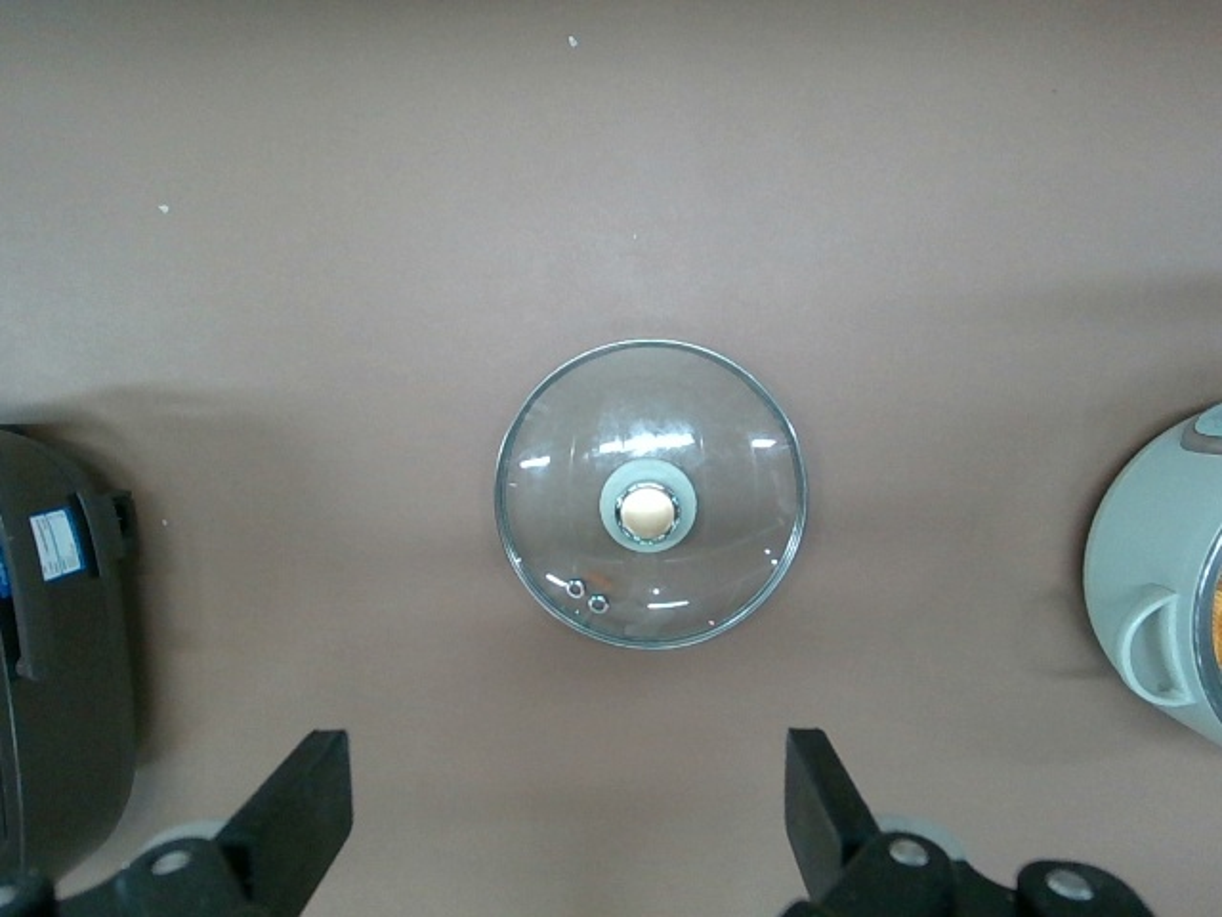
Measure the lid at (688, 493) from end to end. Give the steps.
Physical size ~ 23.9 cm
Opposite edges: (495, 493), (804, 493)
Size in pixels = 804 - 495 = 309 px
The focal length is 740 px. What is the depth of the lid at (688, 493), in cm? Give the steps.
Distance from the camera = focal length * physical size / size in pixels = 740 * 23.9 / 309 = 57.2 cm
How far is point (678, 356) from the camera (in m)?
0.561
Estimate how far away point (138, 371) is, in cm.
58.0
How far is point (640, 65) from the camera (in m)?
0.530
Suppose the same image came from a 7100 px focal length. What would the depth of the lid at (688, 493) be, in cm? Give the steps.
Distance from the camera = focal length * physical size / size in pixels = 7100 * 23.9 / 309 = 549.2 cm
